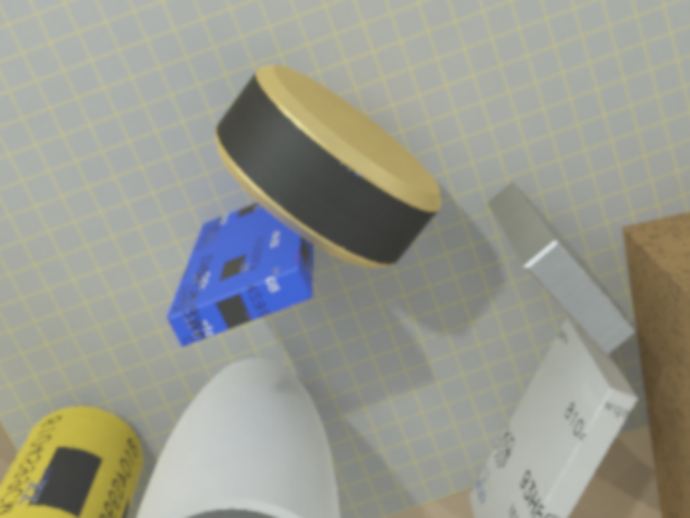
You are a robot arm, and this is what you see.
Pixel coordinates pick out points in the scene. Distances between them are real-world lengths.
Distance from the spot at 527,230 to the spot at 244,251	4 inches
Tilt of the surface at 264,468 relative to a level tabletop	89 deg
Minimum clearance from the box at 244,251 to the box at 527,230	3 inches
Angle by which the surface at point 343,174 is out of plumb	88 deg
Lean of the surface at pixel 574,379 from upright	0 deg
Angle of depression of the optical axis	68 deg
